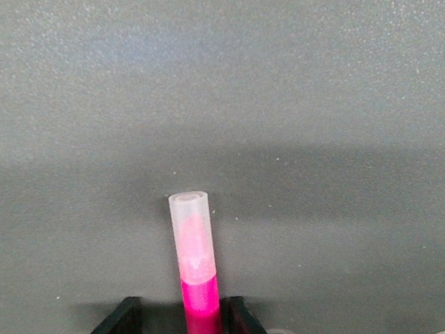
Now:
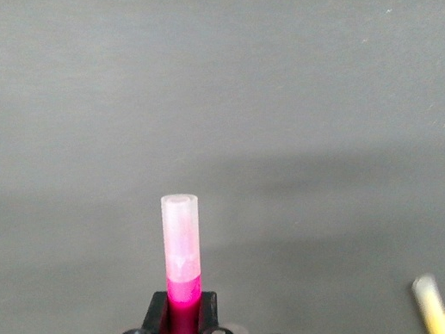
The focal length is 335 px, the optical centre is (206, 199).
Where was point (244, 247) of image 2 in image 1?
[110, 254]
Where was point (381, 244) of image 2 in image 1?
[376, 265]
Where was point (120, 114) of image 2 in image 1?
out of view
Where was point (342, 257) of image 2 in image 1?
[300, 285]
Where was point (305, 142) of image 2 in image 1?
[233, 43]
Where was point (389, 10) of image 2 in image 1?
out of view
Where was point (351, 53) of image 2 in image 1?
out of view
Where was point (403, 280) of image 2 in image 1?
[411, 332]
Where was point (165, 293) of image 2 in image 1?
on the gripper
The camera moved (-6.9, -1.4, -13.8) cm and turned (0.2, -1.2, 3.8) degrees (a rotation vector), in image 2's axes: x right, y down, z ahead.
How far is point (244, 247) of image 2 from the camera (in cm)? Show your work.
In image 1: (110, 254)
Lens distortion: small
With the camera's turn undone = (110, 254) rotated by (-0.2, 1.2, -3.8) degrees = (121, 261)
Shift in x = 121 − 244 = -123 px
Pixels from centre = 121 − 206 = -85 px
Depth = (focal length × move right − pixels from centre × move ahead) ÷ shift = (335 × (-6.9) − (-85) × (-13.8)) ÷ (-123) = (-2311.5 − 1173) ÷ (-123) = -3484.5 ÷ (-123) = 28.3 cm
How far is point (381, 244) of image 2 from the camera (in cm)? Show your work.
In image 1: (376, 265)
Lens distortion: small
With the camera's turn undone = (376, 265) rotated by (-0.2, 1.2, -3.8) degrees = (389, 255)
Shift in y = 255 − 244 = 11 px
Pixels from centre = 255 − 199 = 56 px
Depth = (focal length × move down − pixels from centre × move ahead) ÷ shift = (335 × (-1.4) − 56 × (-13.8)) ÷ 11 = (-469 − (-772.8)) ÷ 11 = 303.8 ÷ 11 = 27.6 cm
